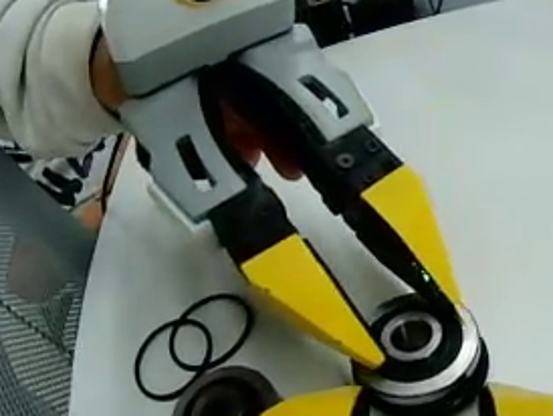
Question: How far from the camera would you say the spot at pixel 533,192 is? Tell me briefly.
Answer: The depth of the spot at pixel 533,192 is 178 mm.

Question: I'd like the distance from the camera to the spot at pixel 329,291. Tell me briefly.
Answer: The spot at pixel 329,291 lies at roughly 122 mm from the camera.

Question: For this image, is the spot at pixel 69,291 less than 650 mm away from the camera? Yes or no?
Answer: Yes.

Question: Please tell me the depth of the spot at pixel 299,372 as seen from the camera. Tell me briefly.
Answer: From the lens, the spot at pixel 299,372 is about 152 mm away.

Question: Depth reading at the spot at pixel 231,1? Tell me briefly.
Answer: The camera is separated from the spot at pixel 231,1 by 140 mm.

